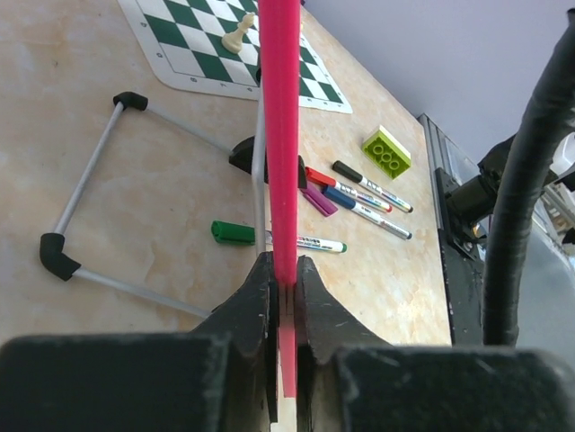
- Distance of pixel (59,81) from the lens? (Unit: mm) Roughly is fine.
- Roughly 262 mm from the viewpoint.
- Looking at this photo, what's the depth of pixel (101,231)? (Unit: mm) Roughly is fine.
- Pixel (101,231) sits about 224 mm away.
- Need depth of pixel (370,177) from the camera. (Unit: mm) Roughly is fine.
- Pixel (370,177) sits about 502 mm away.
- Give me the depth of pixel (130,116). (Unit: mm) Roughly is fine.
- Pixel (130,116) sits about 288 mm away.
